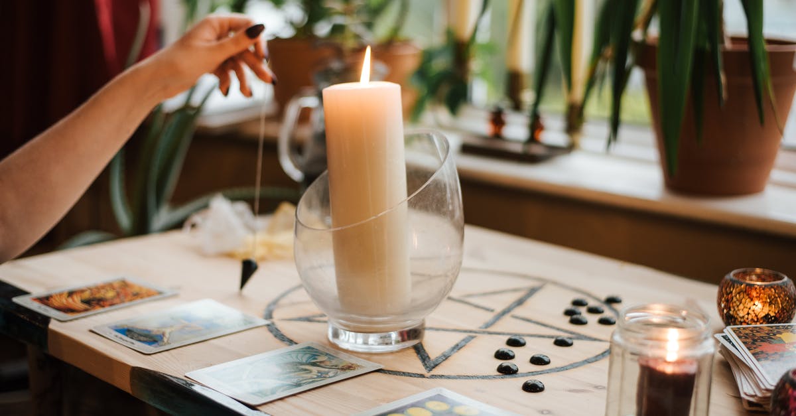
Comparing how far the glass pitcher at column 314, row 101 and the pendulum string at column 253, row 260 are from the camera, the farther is the glass pitcher.
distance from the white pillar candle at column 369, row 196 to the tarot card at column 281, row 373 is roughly 15 cm
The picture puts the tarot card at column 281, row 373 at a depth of 100 cm.
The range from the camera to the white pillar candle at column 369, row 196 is 102 cm.
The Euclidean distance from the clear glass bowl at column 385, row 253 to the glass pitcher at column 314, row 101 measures 49 cm.
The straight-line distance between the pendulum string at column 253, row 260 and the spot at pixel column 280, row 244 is 14 cm.
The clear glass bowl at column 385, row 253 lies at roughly 103 cm from the camera.
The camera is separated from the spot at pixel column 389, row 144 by 102 cm.
